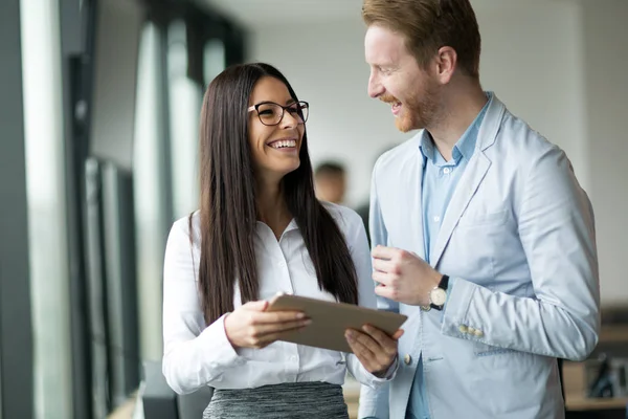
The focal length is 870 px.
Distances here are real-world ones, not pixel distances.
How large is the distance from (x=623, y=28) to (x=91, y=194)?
22.0 feet

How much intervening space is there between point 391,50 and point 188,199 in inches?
254

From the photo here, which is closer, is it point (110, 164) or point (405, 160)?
point (405, 160)

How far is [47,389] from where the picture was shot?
4344 mm

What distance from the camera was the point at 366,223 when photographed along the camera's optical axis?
233 inches

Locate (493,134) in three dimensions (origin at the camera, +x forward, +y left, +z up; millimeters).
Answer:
(2127, -440, 184)

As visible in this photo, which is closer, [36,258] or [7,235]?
[7,235]

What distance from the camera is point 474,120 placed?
2172mm

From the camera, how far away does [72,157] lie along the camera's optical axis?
433 centimetres

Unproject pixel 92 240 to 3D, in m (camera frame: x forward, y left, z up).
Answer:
(4.70, 1.20, -0.17)

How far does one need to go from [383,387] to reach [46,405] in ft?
8.42

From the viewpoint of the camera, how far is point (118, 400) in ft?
18.1

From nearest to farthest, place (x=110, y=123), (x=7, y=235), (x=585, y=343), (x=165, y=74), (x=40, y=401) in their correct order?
(x=585, y=343), (x=7, y=235), (x=40, y=401), (x=110, y=123), (x=165, y=74)

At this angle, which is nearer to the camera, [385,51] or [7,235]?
[385,51]

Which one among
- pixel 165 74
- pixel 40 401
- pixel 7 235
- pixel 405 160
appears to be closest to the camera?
pixel 405 160

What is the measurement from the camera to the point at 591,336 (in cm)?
196

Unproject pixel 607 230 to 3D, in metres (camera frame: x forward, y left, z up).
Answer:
(9.25, -3.13, -0.23)

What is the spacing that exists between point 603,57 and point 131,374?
6.34m

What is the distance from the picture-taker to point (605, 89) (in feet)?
31.0

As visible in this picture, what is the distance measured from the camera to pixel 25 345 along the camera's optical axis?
3291 mm

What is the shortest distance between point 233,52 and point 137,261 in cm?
519

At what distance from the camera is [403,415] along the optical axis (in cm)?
219

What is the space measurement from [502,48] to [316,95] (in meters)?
2.44
